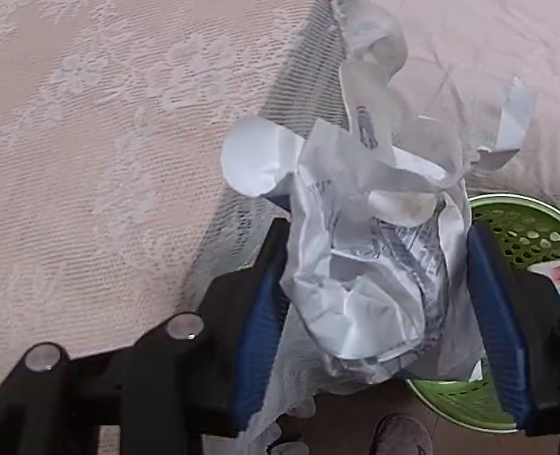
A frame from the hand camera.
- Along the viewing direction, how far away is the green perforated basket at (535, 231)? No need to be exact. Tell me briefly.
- 54 cm or so.
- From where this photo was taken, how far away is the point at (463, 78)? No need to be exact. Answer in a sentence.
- I'd estimate 59 cm.
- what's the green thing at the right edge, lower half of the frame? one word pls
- Basket
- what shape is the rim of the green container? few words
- Round, curved rim
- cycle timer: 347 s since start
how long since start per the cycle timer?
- It has been 347 s since start.
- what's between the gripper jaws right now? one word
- Trash
